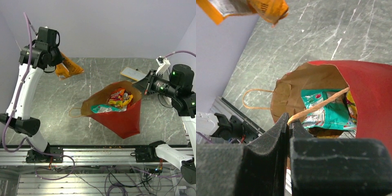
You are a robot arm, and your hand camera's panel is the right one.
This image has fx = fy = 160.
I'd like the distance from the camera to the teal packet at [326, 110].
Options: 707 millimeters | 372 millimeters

372 millimeters

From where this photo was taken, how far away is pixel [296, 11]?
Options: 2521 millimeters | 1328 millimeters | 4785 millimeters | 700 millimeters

700 millimeters

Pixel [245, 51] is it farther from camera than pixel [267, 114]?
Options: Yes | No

Yes

